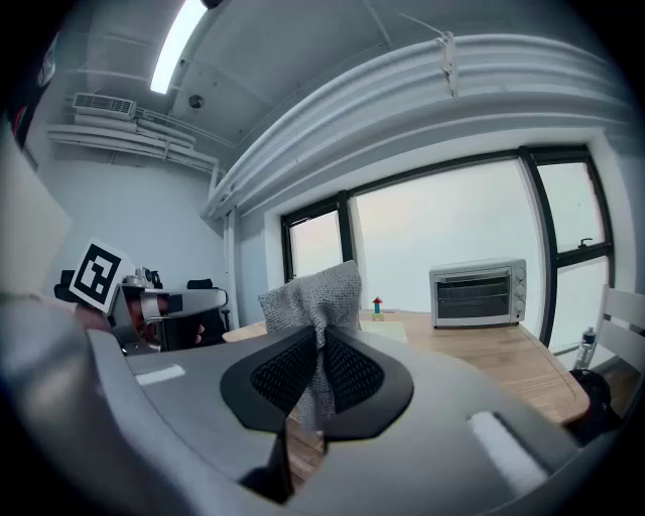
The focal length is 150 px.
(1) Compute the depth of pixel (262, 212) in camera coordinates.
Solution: Approximately 1.79 m
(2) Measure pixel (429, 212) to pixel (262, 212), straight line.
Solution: Approximately 1.78 m
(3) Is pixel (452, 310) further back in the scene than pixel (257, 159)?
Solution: Nope
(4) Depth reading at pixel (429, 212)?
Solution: Approximately 1.04 m
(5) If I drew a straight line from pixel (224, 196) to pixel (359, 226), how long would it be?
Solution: Approximately 1.66 m
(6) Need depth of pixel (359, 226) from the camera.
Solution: Approximately 1.41 m
